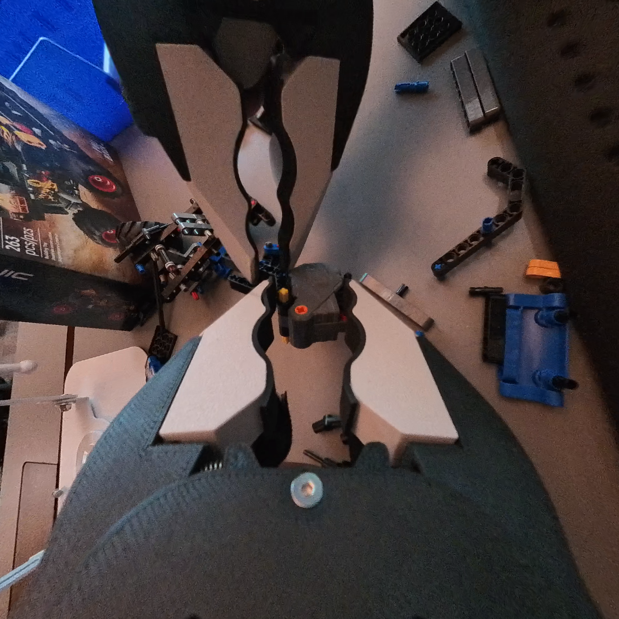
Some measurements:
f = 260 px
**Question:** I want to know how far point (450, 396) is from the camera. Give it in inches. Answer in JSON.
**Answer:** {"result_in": 2.8}

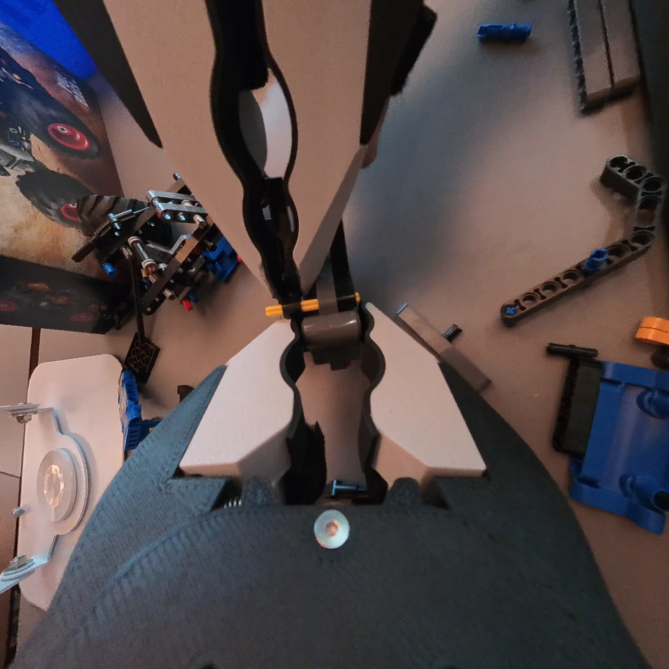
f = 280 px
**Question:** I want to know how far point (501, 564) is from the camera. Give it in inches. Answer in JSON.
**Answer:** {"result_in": 1.8}

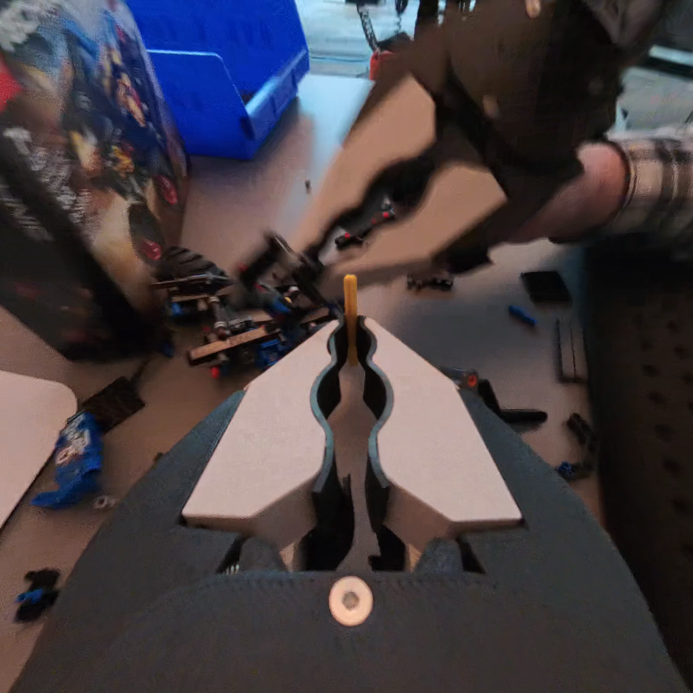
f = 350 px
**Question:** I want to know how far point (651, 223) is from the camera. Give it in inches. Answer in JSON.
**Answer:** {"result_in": 9.4}

